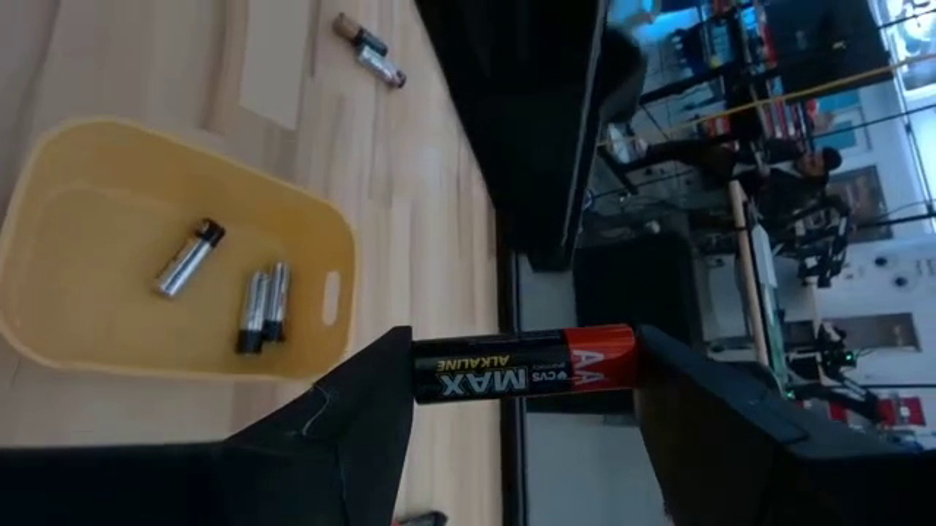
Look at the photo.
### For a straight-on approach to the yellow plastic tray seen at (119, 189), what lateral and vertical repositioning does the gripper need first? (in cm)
19.3 cm left, 0.9 cm up

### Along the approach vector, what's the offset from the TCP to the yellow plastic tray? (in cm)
14.5 cm

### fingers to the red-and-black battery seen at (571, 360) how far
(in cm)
1.6 cm

